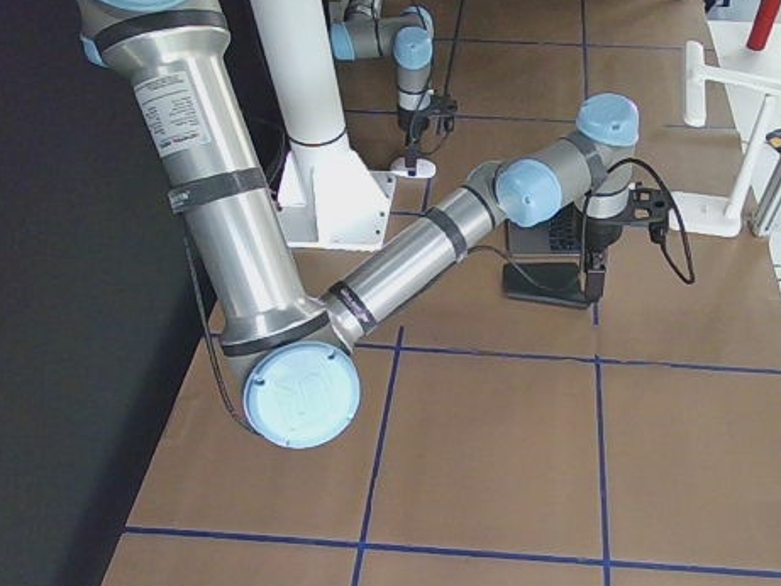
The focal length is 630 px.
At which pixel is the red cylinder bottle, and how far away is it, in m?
(771, 2), 2.009 m
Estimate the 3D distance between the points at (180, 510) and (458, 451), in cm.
48.1
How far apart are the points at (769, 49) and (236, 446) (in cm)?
210.2
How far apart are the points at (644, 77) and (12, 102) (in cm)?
157.6
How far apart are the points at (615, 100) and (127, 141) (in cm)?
85.2
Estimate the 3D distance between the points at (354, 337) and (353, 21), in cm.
90.3
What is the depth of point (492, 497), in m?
1.071
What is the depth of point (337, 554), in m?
1.015
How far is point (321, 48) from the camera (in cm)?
114.1
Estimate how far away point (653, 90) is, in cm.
178.8
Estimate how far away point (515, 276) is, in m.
1.351
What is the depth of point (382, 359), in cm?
123.7
